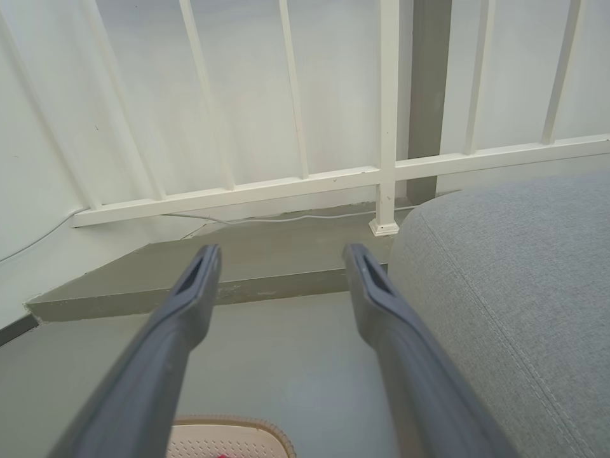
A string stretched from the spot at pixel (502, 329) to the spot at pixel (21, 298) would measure 105.1 centimetres.
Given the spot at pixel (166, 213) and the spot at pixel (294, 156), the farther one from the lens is the spot at pixel (294, 156).
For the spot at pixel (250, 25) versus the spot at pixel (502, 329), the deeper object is the spot at pixel (250, 25).
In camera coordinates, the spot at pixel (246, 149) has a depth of 98.0 centimetres.
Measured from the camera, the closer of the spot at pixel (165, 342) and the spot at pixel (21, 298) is the spot at pixel (165, 342).
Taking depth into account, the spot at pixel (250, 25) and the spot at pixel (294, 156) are 38.6 centimetres apart.
